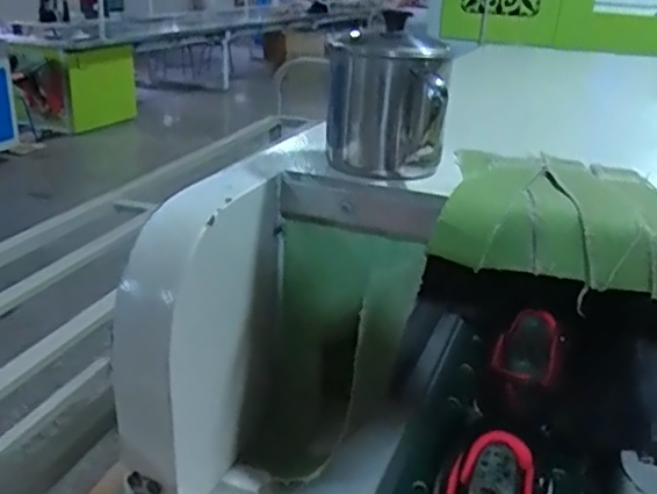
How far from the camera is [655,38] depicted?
5.574 feet

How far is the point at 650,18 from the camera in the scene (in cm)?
165.1

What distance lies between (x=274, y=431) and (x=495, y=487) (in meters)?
0.171

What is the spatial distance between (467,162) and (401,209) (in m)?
0.080

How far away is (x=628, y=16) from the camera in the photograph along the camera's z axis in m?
1.663

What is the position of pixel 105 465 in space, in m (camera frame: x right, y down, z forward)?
(-0.276, 0.270, 0.853)

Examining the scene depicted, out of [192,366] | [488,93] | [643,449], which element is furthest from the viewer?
[488,93]

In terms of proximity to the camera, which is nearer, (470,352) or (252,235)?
(252,235)

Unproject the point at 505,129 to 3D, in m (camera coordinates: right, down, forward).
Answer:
(0.422, -0.279, 1.645)

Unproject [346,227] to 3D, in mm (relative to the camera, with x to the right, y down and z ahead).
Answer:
(13, -14, 491)

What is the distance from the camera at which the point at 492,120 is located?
5.371 ft

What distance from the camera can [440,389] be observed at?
0.661 meters

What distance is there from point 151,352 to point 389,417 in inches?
9.18

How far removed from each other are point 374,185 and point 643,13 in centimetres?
150.4

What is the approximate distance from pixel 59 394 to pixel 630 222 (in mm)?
539

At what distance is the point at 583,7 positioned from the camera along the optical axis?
1.681 metres

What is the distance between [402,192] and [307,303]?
105mm

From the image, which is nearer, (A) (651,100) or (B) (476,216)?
(B) (476,216)

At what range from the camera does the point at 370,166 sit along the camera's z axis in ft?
1.623

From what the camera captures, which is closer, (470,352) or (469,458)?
(469,458)

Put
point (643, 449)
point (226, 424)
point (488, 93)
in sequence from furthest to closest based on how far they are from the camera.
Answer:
point (488, 93)
point (643, 449)
point (226, 424)

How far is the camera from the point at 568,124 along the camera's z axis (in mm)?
1664

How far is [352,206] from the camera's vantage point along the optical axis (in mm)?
479
